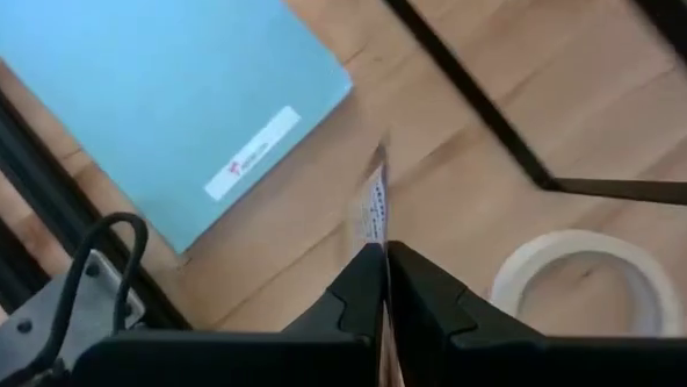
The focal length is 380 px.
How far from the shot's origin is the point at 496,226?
0.232m

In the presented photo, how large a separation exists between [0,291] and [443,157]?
0.287m

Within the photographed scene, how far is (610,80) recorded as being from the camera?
0.222 metres

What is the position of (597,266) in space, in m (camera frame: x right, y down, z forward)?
(0.156, 0.045, 0.229)

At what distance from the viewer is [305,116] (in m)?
0.224

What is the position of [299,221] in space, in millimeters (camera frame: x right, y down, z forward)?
(-27, 18, 238)

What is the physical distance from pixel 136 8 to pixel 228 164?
0.111 metres

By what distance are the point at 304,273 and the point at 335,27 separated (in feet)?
0.505

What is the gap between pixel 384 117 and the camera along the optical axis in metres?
0.231

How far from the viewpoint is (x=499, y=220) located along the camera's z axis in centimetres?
23.1

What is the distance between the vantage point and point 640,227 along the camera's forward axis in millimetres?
227

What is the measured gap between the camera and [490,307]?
6.6 centimetres

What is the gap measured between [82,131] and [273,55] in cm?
13.1

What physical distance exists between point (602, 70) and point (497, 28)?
0.222 ft

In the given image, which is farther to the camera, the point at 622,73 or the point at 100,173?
the point at 100,173

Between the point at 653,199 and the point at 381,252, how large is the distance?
0.223 metres

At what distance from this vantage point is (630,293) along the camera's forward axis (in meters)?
0.227

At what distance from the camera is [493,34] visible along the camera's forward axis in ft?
0.735

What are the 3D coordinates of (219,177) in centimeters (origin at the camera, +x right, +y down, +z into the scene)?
(-7.6, -1.0, 23.1)
